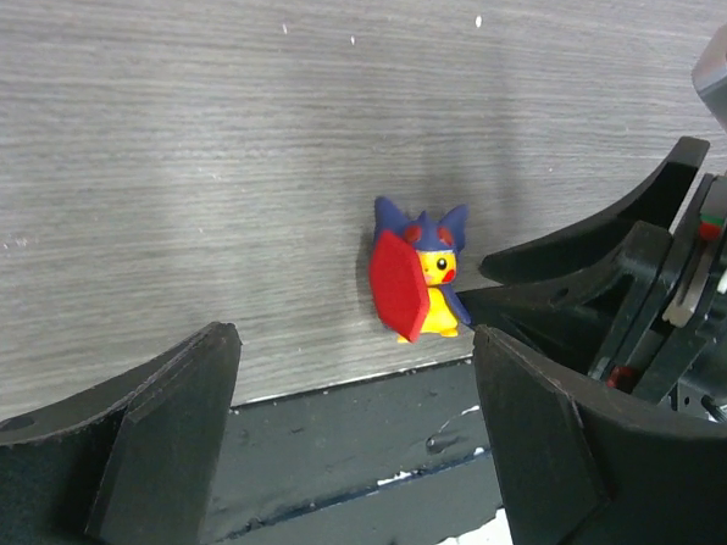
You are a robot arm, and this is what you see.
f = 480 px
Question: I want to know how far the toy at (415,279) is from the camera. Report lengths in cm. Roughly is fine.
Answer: It's about 22 cm away.

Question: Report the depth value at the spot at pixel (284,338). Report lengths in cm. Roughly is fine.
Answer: About 23 cm from the camera.

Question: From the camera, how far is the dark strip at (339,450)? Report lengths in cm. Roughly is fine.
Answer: I'd estimate 25 cm.

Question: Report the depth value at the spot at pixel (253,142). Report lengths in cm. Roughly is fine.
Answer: Depth: 22 cm.

